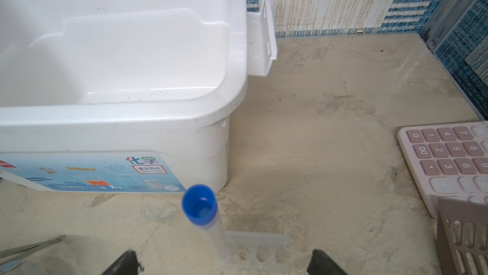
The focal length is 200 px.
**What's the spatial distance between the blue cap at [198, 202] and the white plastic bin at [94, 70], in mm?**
about 354 mm

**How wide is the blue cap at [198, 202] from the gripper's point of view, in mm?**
about 15 mm

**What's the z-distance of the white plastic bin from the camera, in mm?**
about 342 mm

